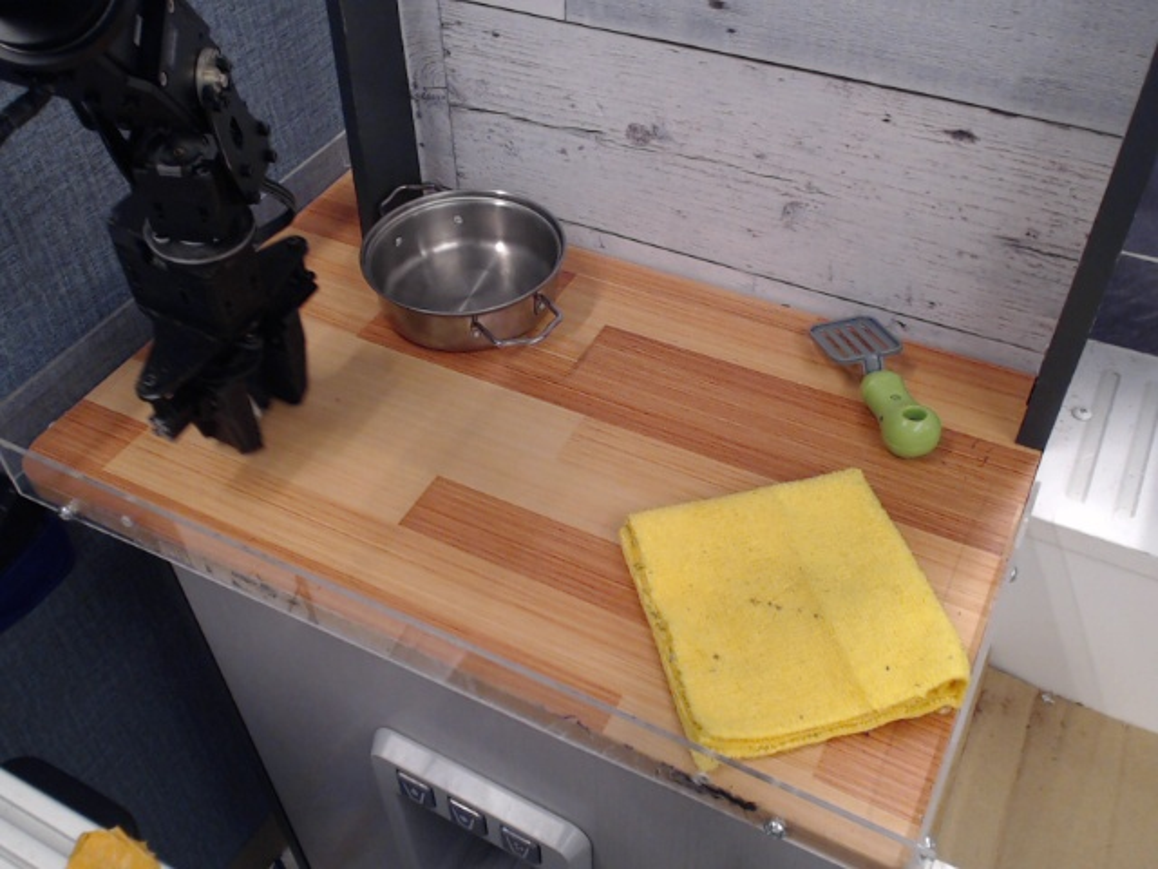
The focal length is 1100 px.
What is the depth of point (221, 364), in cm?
45.1
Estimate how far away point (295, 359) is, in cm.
48.2
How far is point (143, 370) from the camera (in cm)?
42.4
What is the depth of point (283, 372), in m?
0.49
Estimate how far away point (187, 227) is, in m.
0.40
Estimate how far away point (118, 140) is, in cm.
38.2
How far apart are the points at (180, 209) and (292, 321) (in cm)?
8.5
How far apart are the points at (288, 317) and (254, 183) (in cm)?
7.6
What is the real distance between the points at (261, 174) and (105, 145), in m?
0.06
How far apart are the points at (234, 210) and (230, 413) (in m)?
0.09
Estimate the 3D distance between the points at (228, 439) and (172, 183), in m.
0.13
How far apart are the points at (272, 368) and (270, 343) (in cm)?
1.8
